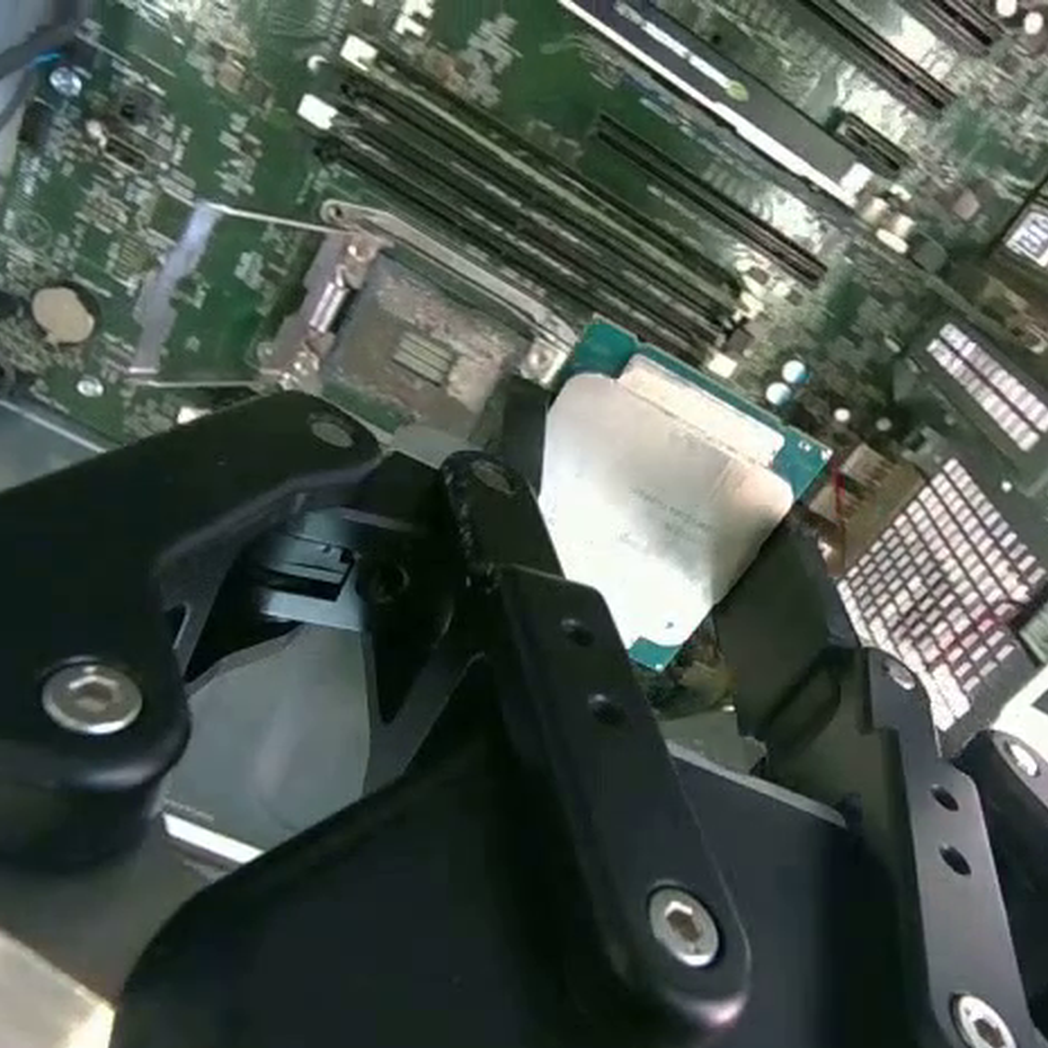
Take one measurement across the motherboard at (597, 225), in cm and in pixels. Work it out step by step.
True size ~ 33.8 cm
Opposite edges: (1, 225), (1008, 225)
Size in pixels = 1008 - 1 = 1007 px
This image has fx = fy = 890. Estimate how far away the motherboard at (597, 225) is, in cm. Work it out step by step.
Depth = focal length * true size / size in pixels = 890 * 33.8 / 1007 = 29.9 cm
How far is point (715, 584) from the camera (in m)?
0.15
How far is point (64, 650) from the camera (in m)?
0.06
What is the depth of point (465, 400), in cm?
32.3
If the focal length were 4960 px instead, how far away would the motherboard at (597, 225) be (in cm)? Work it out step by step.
Depth = focal length * true size / size in pixels = 4960 * 33.8 / 1007 = 166.5 cm
